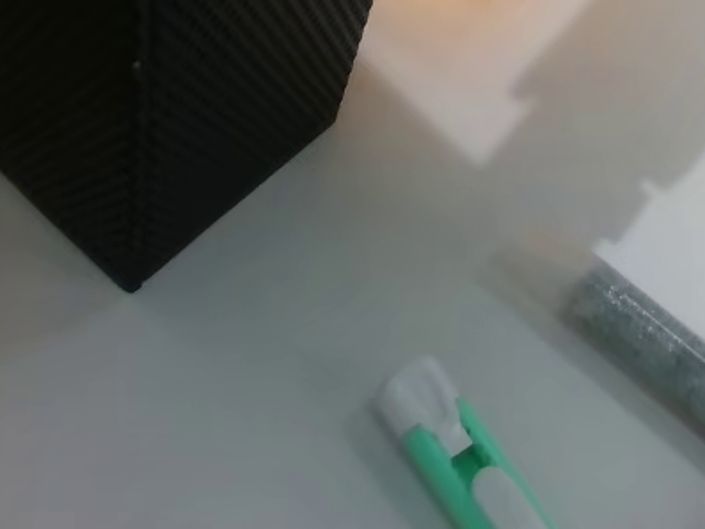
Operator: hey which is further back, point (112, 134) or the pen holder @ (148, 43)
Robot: In this photo, of point (112, 134) and the pen holder @ (148, 43), the more distant one is point (112, 134).
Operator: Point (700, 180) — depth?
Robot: By my estimate, point (700, 180) is 11.2 in from the camera.
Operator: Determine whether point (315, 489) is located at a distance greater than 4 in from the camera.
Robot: Yes
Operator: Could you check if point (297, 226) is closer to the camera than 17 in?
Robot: Yes
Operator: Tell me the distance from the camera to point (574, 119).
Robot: Point (574, 119) sits 11.3 in from the camera.
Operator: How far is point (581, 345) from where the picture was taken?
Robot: Point (581, 345) has a depth from the camera of 10.1 in.
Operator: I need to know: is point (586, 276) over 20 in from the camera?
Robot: No
